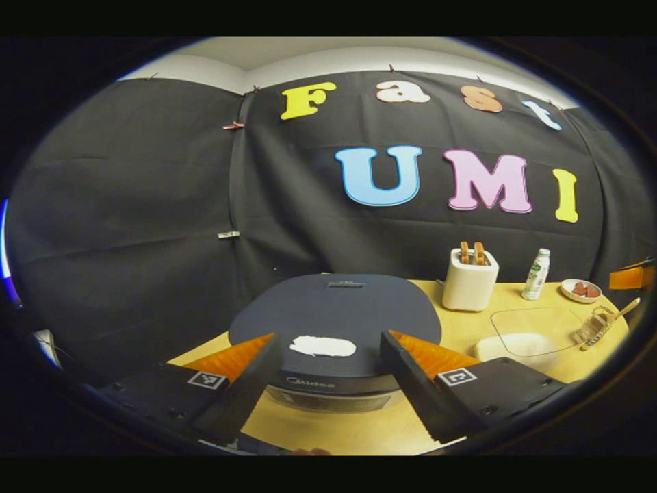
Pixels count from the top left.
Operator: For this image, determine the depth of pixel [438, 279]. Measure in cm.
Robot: 82.6 centimeters
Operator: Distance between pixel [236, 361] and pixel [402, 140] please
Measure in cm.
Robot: 89.1 centimeters
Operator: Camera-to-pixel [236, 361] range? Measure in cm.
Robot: 10.3 centimeters
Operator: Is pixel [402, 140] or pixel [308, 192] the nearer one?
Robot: Pixel [402, 140]
